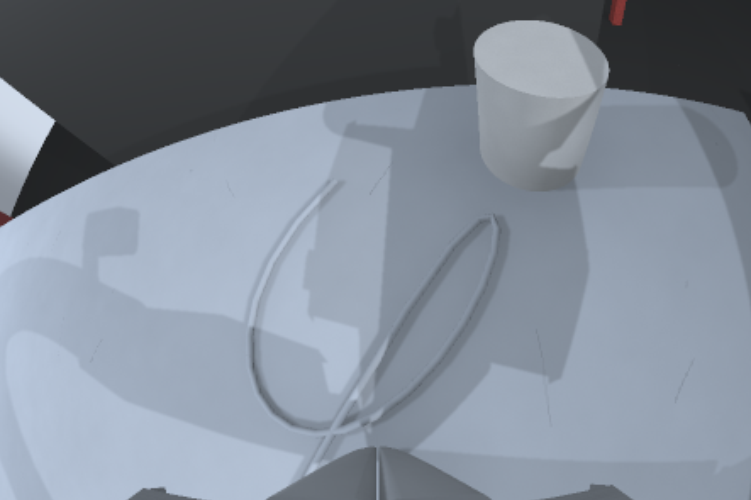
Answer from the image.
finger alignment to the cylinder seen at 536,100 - 0.058 m to the right, then 0.139 m up
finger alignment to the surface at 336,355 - 0.019 m to the left, then 0.043 m up
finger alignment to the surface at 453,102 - 0.045 m to the right, then 0.187 m up
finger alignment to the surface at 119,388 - 0.174 m to the left, then 0.010 m up
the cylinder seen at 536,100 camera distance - 0.111 m
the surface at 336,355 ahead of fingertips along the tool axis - 0.021 m
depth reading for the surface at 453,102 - 0.194 m
